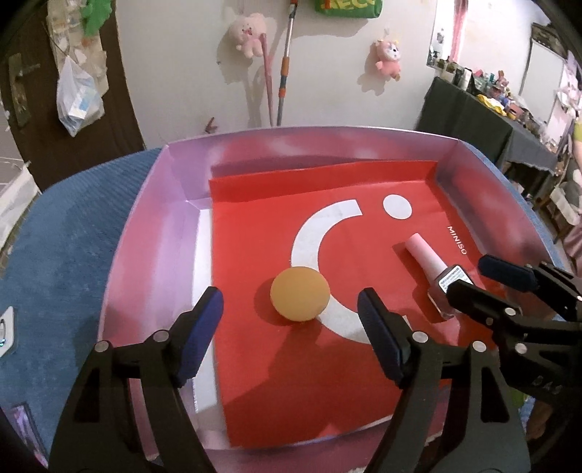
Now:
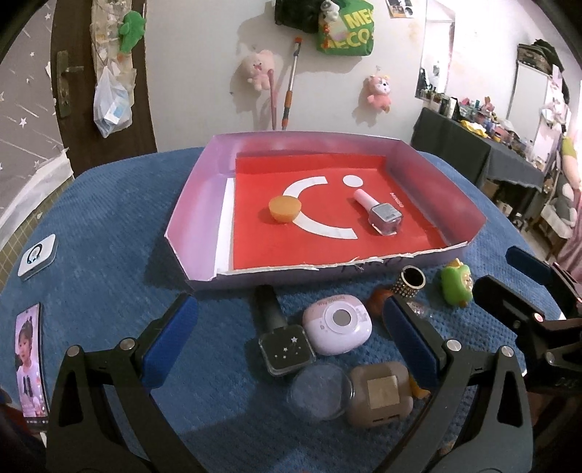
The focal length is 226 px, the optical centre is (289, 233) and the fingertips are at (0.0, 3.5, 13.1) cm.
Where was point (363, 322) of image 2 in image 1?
out of view
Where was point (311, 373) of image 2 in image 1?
out of view
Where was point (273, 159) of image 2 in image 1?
[273, 175]
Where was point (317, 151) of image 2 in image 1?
[340, 158]
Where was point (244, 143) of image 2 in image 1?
[223, 151]
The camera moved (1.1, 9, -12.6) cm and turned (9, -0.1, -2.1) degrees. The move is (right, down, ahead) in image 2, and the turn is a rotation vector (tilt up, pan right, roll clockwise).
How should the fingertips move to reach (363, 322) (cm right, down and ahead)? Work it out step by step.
Same point in image 1: out of view, so can't triangulate
Estimated depth ≈ 15.0 cm
Right of the camera ≈ 5.5 cm
Down from the camera ≈ 6.6 cm
From the fingertips = (right, down, depth) - fingertips = (5.5, 6.6, 15.0) - (0.0, 3.5, 13.1) = (5.5, 3.1, 1.9) cm
Between the fingers? no
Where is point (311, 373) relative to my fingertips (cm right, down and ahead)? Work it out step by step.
Same point in image 1: out of view, so can't triangulate
Estimated depth ≈ 11.6 cm
Right of the camera ≈ 1.4 cm
Down from the camera ≈ 8.4 cm
From the fingertips = (right, down, depth) - fingertips = (1.4, 8.4, 11.6) - (0.0, 3.5, 13.1) = (1.4, 4.9, -1.5) cm
Between the fingers? no
